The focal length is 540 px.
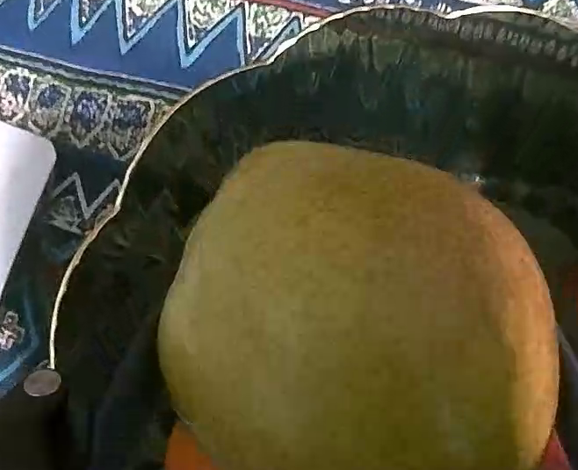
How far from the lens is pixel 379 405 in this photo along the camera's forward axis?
69mm

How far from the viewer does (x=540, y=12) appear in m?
0.21

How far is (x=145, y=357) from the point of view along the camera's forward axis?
0.09 metres

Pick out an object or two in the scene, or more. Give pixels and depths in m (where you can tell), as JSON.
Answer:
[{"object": "big yellow-green mango", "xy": [359, 348], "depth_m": 0.071}, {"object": "dark glass plate", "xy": [438, 58]}]

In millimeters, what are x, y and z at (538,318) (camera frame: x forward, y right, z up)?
(77, 38, -14)

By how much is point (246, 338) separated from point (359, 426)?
0.02m

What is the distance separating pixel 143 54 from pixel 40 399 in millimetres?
154

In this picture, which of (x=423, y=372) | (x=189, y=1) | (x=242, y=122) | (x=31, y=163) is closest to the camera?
(x=423, y=372)

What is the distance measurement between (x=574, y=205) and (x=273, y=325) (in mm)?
155

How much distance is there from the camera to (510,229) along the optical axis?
85 millimetres

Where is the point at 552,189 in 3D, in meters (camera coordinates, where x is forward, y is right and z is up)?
(0.185, 0.098, 0.014)

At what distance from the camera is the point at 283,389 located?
0.07m

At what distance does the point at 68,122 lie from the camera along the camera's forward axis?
0.627 feet

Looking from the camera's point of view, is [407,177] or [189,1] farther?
[189,1]

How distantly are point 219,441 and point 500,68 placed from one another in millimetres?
148

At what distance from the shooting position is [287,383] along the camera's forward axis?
7.3 centimetres

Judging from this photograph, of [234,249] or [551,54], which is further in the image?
[551,54]

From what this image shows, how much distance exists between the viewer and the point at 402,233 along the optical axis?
0.258ft
